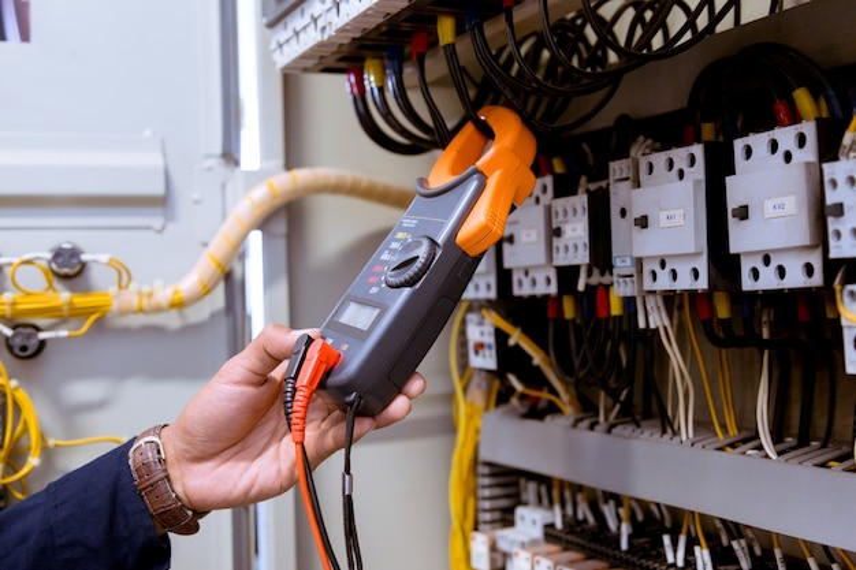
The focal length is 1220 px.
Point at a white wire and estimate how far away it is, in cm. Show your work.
Pixel: (765, 392)
Edge pixels: (763, 309), (770, 458)
Size in pixels = sqrt((770 - 763)^2 + (458 - 309)^2) = 149 px
Real size: about 10.6 cm
Distance from the camera = focal length * real size / size in pixels = 1220 * 10.6 / 149 = 86.8 cm
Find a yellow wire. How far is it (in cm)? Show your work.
Pixel: (702, 368)
Edge pixels: (684, 294), (719, 438)
Size in pixels = sqrt((719 - 684)^2 + (438 - 294)^2) = 148 px
Real size: about 11.4 cm
Distance from the camera = focal length * real size / size in pixels = 1220 * 11.4 / 148 = 94.0 cm
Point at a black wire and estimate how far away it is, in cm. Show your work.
Pixel: (432, 104)
Edge pixels: (417, 55), (445, 146)
Size in pixels = sqrt((445 - 417)^2 + (146 - 55)^2) = 95 px
Real size: about 7.1 cm
Distance from the camera = focal length * real size / size in pixels = 1220 * 7.1 / 95 = 91.2 cm
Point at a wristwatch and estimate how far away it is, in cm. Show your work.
Pixel: (159, 484)
Edge pixels: (137, 436), (182, 533)
Size in pixels = sqrt((182 - 137)^2 + (533 - 436)^2) = 107 px
Real size: about 7.6 cm
Distance from the camera = focal length * real size / size in pixels = 1220 * 7.6 / 107 = 86.7 cm
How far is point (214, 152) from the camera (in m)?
1.084
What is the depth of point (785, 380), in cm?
90.8
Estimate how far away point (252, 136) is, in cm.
110.2
